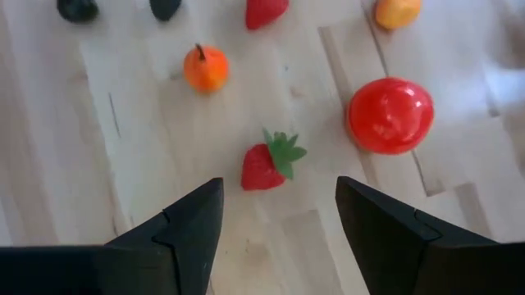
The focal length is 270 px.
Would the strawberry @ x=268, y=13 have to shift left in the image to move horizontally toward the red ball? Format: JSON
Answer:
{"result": "no"}
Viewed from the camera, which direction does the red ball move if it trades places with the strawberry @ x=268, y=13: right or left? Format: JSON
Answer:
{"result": "left"}
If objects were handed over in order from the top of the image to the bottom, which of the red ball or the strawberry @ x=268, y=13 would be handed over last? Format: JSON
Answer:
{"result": "the red ball"}
